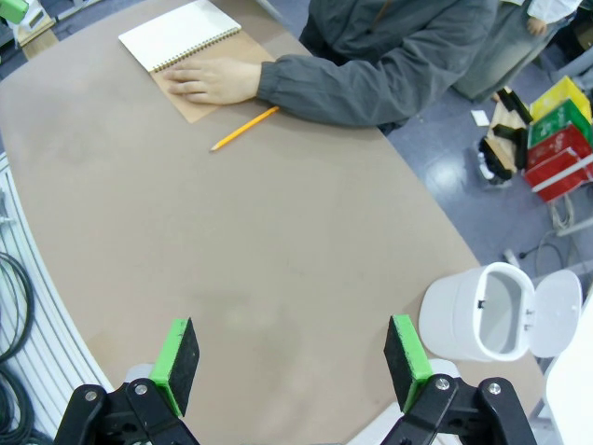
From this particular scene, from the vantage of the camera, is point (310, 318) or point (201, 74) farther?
point (201, 74)

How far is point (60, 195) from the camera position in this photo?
440 mm

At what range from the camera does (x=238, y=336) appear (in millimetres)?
440

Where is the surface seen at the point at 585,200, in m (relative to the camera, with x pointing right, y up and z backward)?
(2.428, 0.203, -2.102)

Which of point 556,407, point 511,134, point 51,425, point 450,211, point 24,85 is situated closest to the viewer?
point 51,425

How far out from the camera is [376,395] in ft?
1.48

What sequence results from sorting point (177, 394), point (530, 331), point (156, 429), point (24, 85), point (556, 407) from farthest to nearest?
point (556, 407) > point (24, 85) > point (530, 331) > point (177, 394) > point (156, 429)

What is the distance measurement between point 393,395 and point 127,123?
604mm

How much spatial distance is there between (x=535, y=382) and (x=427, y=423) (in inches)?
27.14

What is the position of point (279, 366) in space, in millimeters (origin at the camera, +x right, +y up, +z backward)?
(-24, -197, -438)

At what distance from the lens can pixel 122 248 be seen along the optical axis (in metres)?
0.44

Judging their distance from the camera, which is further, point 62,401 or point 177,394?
point 62,401

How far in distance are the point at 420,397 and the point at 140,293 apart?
0.43m

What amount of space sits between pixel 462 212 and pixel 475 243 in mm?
185

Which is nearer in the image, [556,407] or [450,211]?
[556,407]

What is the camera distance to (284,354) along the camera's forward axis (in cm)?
44.5

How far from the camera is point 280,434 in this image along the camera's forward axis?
408 millimetres

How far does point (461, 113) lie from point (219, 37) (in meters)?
1.85

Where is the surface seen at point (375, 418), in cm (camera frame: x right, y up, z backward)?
(11.8, -29.2, -43.9)

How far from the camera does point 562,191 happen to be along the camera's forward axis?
1712 mm

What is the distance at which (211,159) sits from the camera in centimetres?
50.9

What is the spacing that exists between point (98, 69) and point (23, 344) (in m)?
0.55

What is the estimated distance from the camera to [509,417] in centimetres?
6.7
